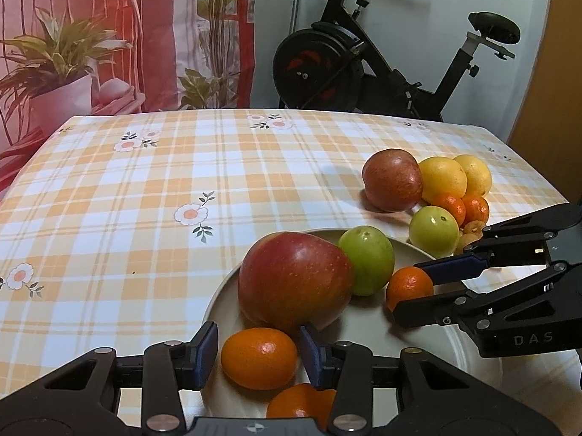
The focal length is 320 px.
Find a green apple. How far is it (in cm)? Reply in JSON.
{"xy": [367, 259], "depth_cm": 19.5}
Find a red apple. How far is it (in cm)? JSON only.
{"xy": [293, 281], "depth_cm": 16.3}
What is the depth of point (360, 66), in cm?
113.0
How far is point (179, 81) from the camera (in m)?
0.716
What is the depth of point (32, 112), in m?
0.405
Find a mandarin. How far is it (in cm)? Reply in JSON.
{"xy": [259, 358], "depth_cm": 15.1}
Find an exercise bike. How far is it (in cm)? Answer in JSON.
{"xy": [369, 68], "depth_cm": 115.7}
